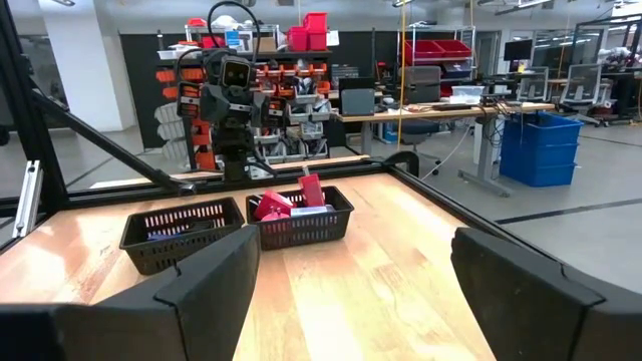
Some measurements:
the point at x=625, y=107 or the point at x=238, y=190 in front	The point at x=238, y=190.
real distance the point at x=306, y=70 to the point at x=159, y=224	1.8 meters.
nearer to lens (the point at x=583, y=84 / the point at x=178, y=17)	The point at x=178, y=17.
